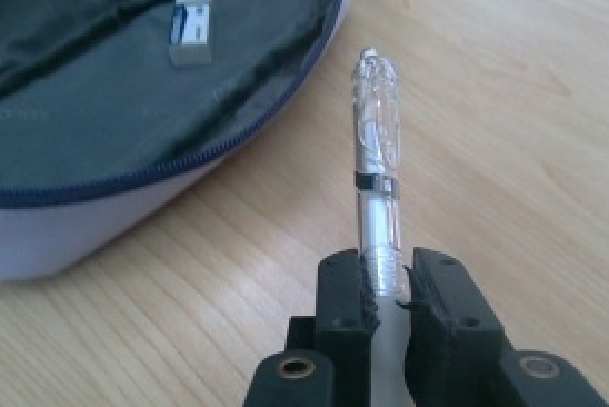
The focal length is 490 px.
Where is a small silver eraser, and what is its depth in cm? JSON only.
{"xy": [190, 50], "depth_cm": 21.8}
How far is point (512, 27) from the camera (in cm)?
25.7
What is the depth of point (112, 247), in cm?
18.0
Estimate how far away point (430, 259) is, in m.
0.10
